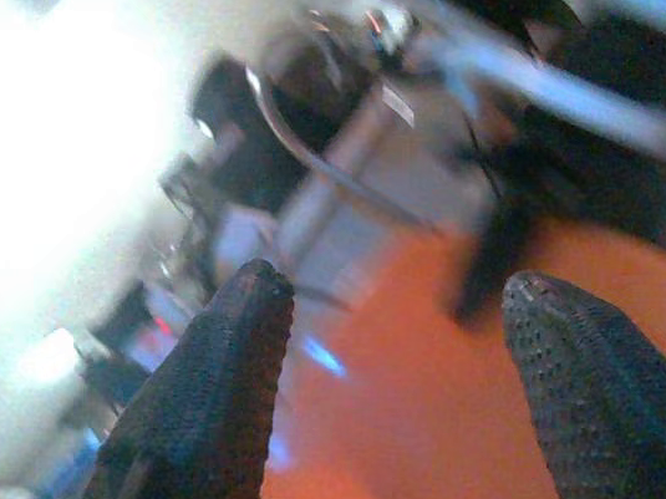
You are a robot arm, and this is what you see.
**Question:** Distance of the point at [147, 391] from the lens? Roughly is fine. Tell me briefly.
**Answer:** I'd estimate 3 inches.

**Question:** By how much does the camera's distance to the point at [549, 377] exceed its distance to the point at [652, 431]? Roughly is fine. Tell me briefly.
**Answer:** That's about 1 inch.

**Question:** How far is the point at [285, 227] from where the picture was taken? Roughly is fine. Tell me briefly.
**Answer:** Around 25 inches.

**Question:** Depth reading at the point at [262, 426]? Roughly is fine. Tell me briefly.
**Answer:** About 3 inches.

**Question:** distance from the point at [285, 227] to the point at [549, 377]? Roughly is fine. Tell me briefly.
**Answer:** Roughly 22 inches.

